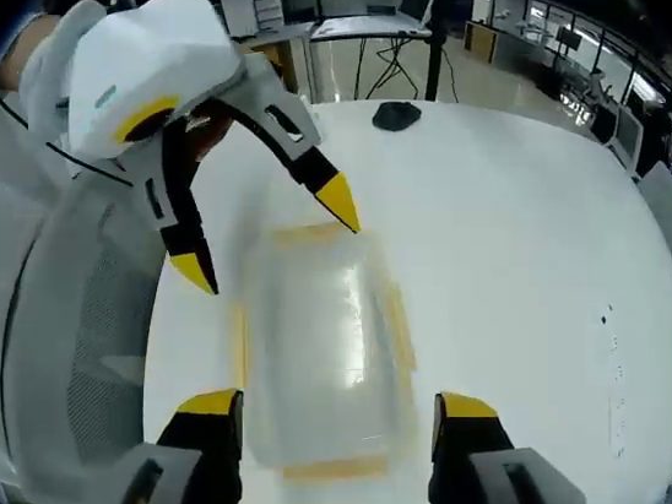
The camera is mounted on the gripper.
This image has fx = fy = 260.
| shallower of point (174, 345) and point (297, 119) | point (297, 119) |
| camera range to point (516, 301) | 231 mm |
| spatial distance point (358, 367) to point (516, 301) | 188 mm |
| point-to-point distance point (297, 119)–point (328, 53) | 1930 mm |
| real distance point (282, 372) to point (291, 332) | 39 mm |
